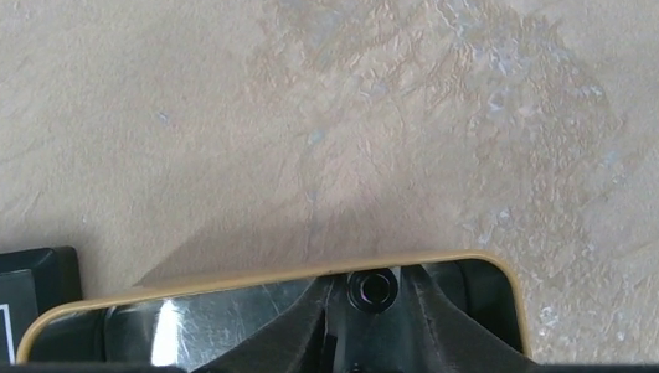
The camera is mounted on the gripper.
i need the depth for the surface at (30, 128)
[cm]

about 17.7 cm

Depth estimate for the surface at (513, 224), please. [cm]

about 17.5 cm

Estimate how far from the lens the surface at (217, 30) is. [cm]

about 18.2 cm

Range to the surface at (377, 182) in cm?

about 17.6 cm

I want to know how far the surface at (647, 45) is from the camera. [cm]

about 18.4 cm

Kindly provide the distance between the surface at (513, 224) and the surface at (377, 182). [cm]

about 4.7 cm

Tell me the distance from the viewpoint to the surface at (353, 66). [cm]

about 18.1 cm

